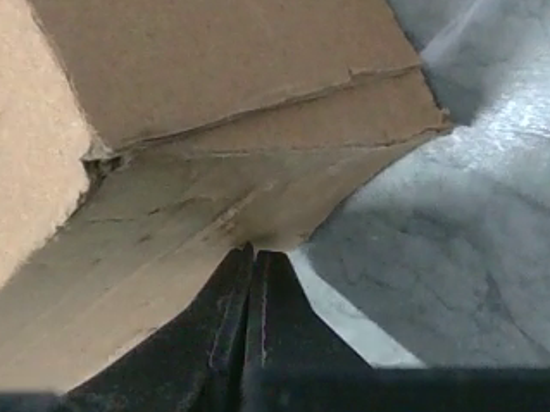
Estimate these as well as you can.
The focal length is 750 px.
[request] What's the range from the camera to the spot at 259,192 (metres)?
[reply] 0.119 metres
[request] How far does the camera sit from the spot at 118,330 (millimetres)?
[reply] 170 millimetres
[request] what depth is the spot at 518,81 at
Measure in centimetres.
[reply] 11.1 centimetres
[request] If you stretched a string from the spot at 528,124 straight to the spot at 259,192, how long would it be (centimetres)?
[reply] 4.3 centimetres
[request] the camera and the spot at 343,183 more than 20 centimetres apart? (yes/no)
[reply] no
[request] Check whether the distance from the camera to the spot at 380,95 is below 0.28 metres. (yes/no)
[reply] yes
